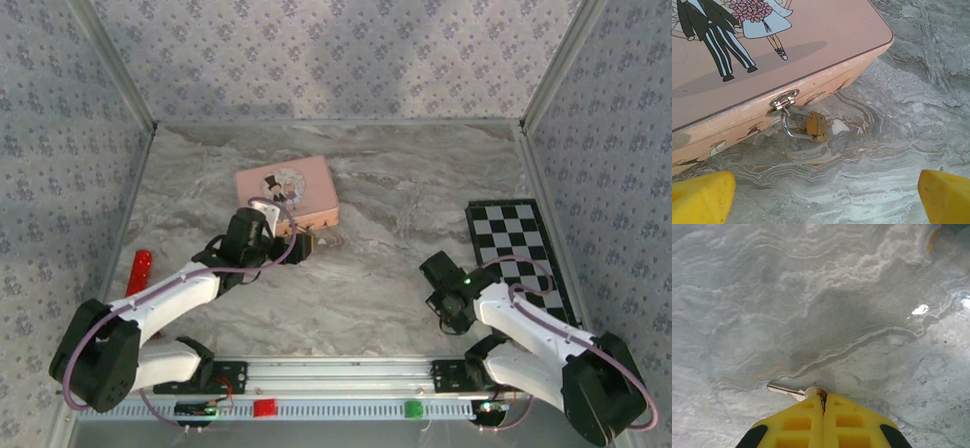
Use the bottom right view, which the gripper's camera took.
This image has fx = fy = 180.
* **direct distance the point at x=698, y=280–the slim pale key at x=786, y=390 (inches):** 2.8
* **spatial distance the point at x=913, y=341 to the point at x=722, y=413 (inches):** 4.5
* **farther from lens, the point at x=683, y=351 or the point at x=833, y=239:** point at x=683, y=351
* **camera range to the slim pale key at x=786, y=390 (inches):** 3.9
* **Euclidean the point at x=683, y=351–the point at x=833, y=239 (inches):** 3.8
